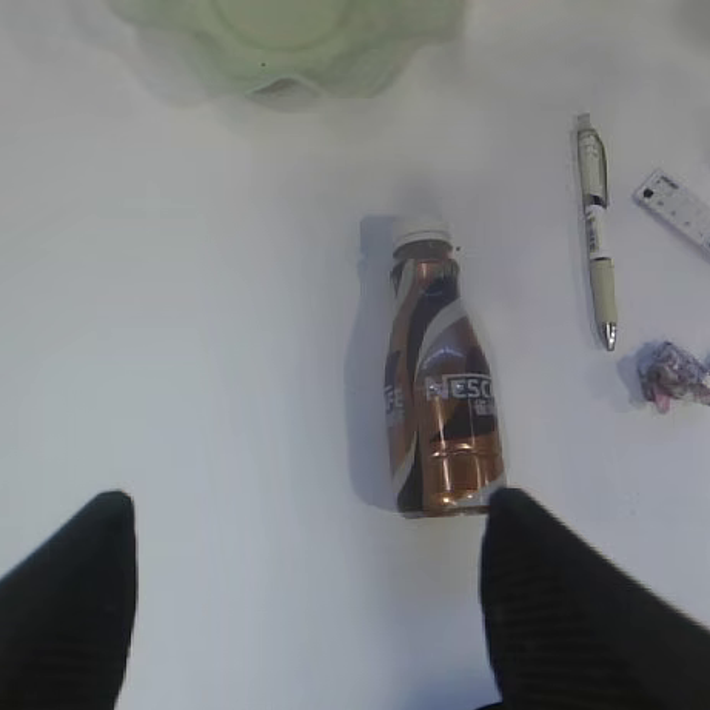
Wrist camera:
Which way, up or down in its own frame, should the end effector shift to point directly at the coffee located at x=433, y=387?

You'd move down.

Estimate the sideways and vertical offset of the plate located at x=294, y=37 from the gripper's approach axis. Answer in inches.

Shift 0.2 inches left and 3.2 inches up.

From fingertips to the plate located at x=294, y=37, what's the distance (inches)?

16.6 inches.

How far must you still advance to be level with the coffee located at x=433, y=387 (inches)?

Roughly 9.9 inches ahead of the tips.

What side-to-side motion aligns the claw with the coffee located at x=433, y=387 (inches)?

I'd say 2.6 inches right.

